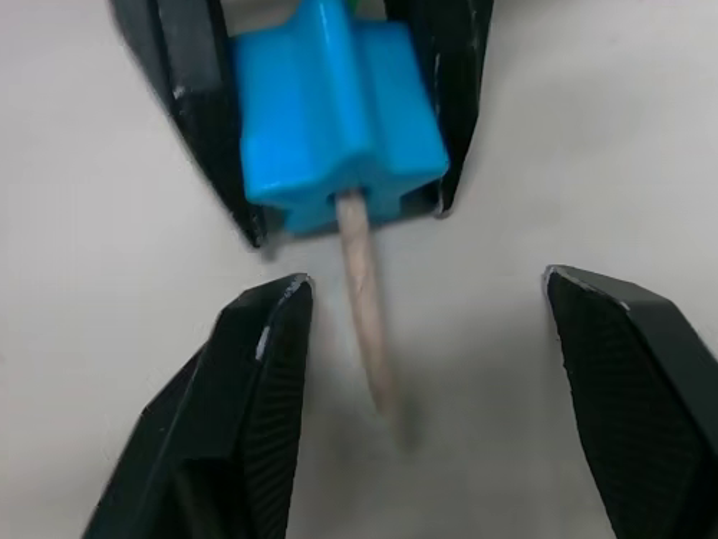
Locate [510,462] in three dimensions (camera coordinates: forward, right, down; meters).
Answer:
(0.093, 0.025, 0.032)

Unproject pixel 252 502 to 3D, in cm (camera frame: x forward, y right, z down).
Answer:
(6.3, -1.2, 2.6)

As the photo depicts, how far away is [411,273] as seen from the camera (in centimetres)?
10.4

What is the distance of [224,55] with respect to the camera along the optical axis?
0.087m

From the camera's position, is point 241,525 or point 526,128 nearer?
point 241,525

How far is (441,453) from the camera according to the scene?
0.310 ft

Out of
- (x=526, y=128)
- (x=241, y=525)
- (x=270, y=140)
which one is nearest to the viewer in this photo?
(x=241, y=525)

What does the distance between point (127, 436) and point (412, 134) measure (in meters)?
0.069

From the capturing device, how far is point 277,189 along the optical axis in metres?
0.086

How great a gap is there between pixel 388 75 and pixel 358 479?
0.220 feet

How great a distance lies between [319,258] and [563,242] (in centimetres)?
4.6

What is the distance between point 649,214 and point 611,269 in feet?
0.047

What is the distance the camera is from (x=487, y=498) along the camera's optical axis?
92 mm

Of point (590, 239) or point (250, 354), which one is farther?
point (590, 239)

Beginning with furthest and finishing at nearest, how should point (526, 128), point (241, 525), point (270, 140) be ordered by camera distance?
1. point (526, 128)
2. point (270, 140)
3. point (241, 525)

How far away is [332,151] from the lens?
0.083 m

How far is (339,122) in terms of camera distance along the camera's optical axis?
0.272 ft

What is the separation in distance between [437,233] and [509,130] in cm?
2.7

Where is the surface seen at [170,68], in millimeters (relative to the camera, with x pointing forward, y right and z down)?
(84, -28, -30)

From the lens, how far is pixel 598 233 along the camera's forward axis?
105 millimetres

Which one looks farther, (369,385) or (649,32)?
(649,32)

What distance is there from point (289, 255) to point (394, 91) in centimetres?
3.6

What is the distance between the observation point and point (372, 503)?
92mm
